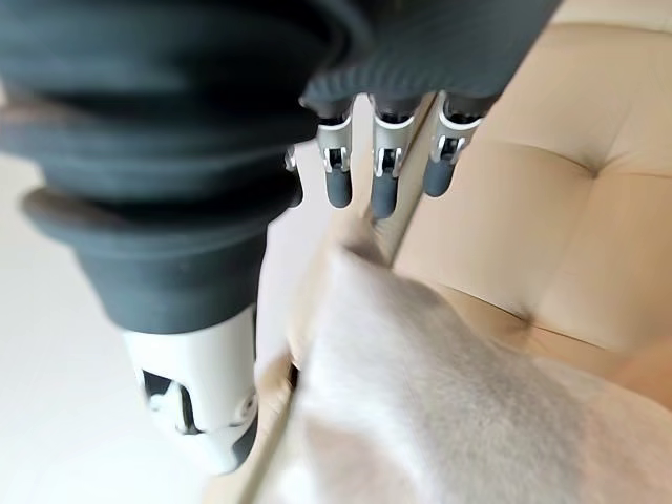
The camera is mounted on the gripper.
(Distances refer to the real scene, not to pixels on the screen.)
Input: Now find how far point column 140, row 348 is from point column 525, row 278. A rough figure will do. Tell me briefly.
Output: ~476 mm
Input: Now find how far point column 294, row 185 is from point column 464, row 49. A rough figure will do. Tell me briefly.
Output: ~39 mm
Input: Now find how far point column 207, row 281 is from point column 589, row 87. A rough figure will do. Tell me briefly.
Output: ~608 mm
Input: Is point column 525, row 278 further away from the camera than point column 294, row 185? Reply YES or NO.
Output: YES
